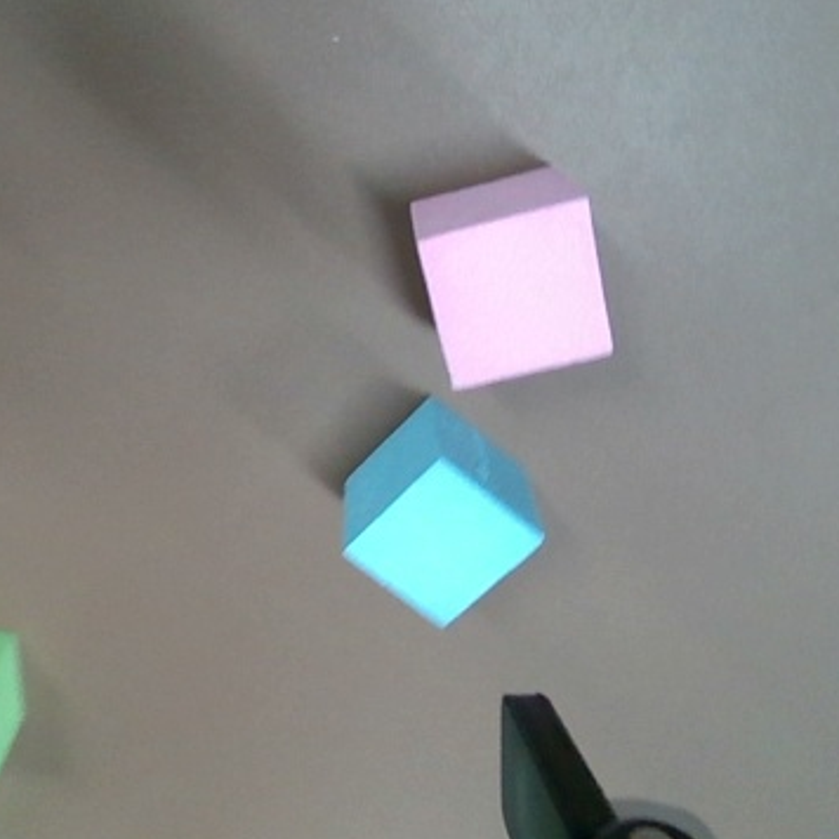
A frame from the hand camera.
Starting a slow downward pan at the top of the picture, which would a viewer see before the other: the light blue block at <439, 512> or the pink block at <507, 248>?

The pink block

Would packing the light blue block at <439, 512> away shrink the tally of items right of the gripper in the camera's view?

Yes

